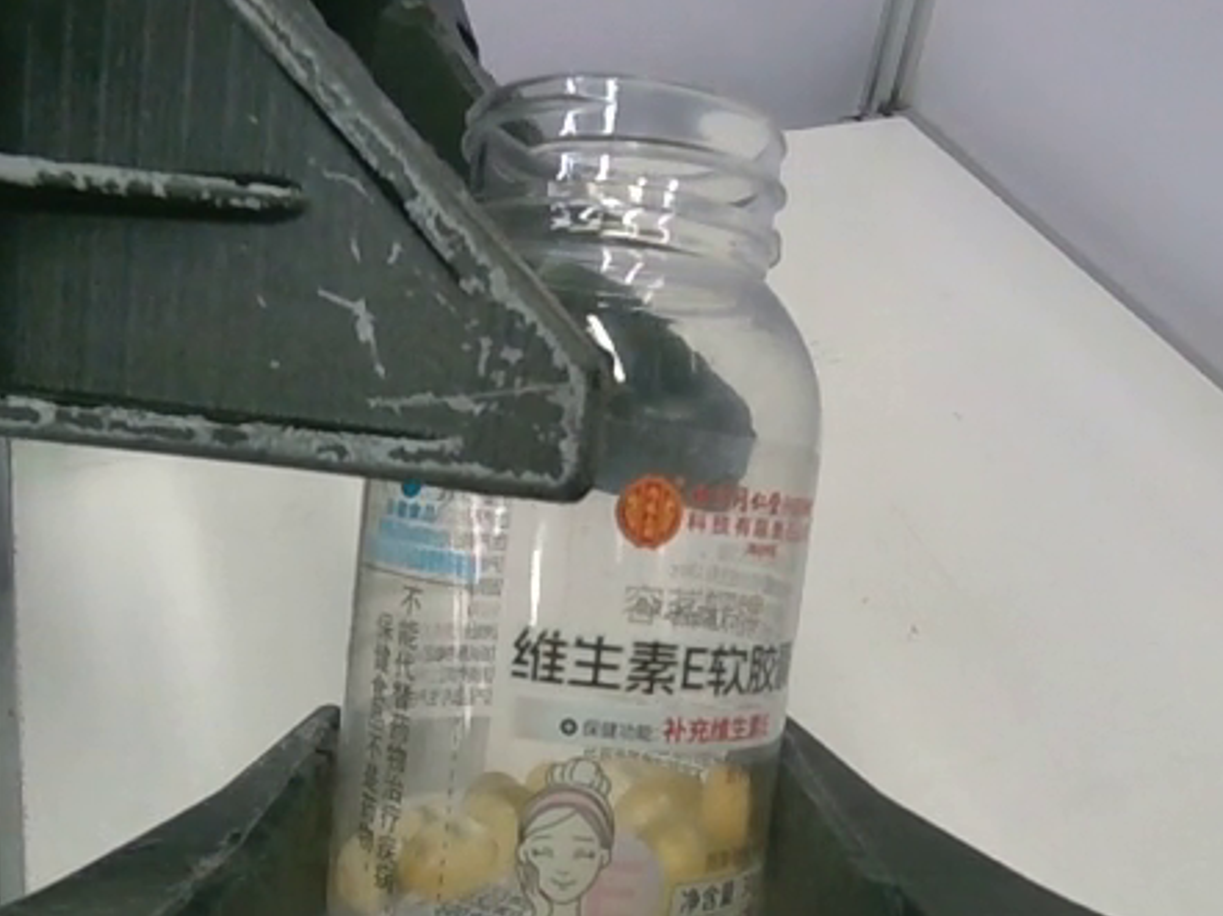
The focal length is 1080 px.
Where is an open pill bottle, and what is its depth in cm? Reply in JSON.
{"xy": [615, 651], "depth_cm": 10.5}
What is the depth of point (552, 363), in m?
0.094
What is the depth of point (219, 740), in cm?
47.0
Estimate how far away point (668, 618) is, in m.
0.106
